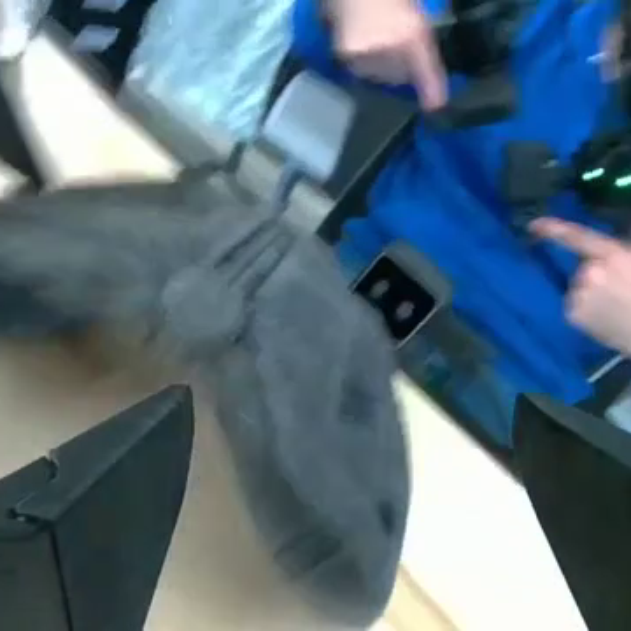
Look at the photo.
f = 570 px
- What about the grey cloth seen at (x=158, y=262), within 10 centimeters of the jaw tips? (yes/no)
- Yes
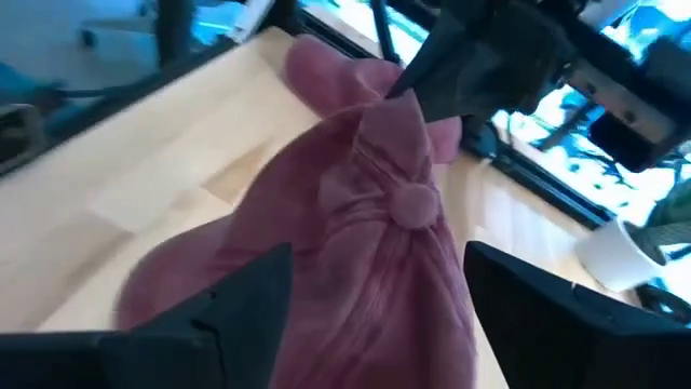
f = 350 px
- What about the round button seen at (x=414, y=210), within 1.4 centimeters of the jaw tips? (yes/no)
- No
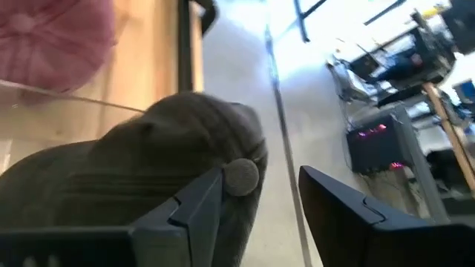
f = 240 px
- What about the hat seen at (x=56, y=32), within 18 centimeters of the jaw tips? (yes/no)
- No
